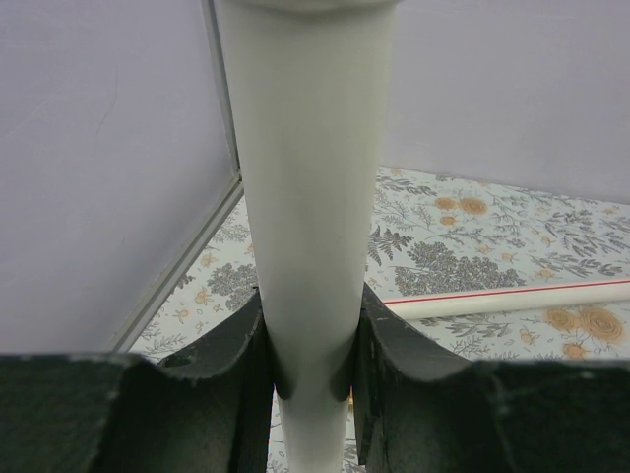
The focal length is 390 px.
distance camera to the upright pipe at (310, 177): 6.9 cm
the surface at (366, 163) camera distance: 7.2 cm
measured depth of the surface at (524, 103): 51.9 cm
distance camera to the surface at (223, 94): 60.5 cm
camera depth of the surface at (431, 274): 46.9 cm
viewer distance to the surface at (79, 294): 40.4 cm
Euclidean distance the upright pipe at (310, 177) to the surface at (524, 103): 55.5 cm
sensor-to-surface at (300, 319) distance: 9.4 cm
